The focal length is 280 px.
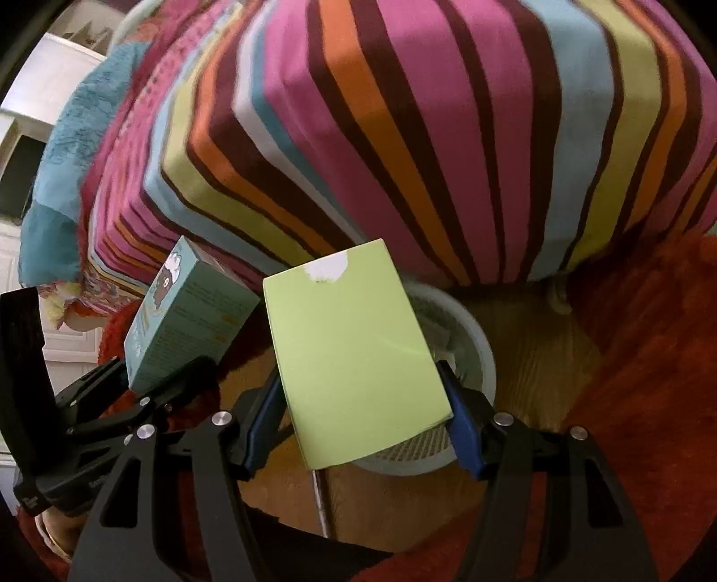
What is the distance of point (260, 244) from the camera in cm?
22.3

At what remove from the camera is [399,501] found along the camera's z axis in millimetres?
487

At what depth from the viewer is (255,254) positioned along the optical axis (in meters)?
0.239

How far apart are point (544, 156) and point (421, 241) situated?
117 millimetres

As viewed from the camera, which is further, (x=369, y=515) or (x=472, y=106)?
(x=369, y=515)

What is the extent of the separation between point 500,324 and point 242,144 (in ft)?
1.632

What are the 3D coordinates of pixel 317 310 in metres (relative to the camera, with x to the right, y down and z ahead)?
(-0.018, 0.006, 0.109)

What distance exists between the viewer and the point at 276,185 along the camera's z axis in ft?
0.502

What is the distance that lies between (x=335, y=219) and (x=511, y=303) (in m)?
0.420

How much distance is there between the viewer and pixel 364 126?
0.112m

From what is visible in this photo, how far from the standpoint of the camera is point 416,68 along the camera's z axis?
84mm

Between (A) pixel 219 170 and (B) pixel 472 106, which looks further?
(A) pixel 219 170

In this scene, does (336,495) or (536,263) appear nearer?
(536,263)

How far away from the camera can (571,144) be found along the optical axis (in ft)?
0.316

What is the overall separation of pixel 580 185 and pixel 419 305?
0.263m

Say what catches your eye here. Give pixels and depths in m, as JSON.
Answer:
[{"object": "wood floor", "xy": [538, 358], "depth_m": 0.433}, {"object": "green box", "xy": [354, 358], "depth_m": 0.099}]

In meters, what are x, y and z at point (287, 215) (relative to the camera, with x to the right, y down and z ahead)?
(-0.053, -0.055, 0.183)

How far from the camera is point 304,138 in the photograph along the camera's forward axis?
0.119 metres
